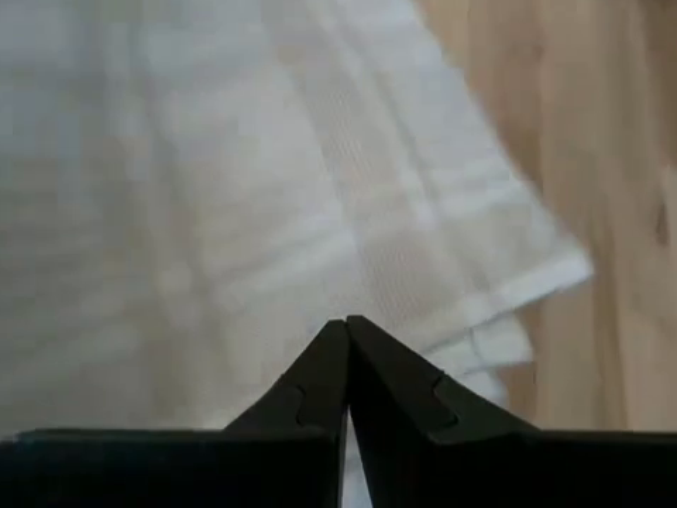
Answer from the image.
- closest between the cloth at pixel (x=277, y=212) and pixel (x=275, y=432): pixel (x=275, y=432)
- line length pixel (x=275, y=432) to the cloth at pixel (x=277, y=212): 0.127 m
- farther from lens, pixel (x=449, y=199) or pixel (x=257, y=339): pixel (x=449, y=199)
- spatial distance pixel (x=569, y=345) to pixel (x=184, y=74): 0.186 m
- d(pixel (x=19, y=225), pixel (x=449, y=199)): 0.153 m
